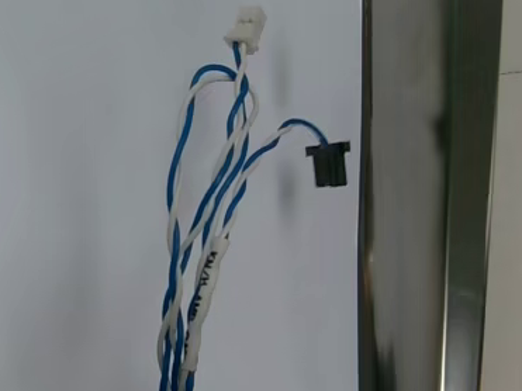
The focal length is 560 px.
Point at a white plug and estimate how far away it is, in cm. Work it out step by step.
Pixel: (249, 27)
Edge pixels: (241, 43), (256, 5)
Apparent size = √((256 - 241)² + (43 - 5)²) = 41 px
True size ≈ 1.0 cm
Distance from the camera = focal length × true size / apparent size = 560 × 1.0 / 41 = 13.7 cm
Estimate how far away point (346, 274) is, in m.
0.164
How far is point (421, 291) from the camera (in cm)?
14.6
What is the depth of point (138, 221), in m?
0.157
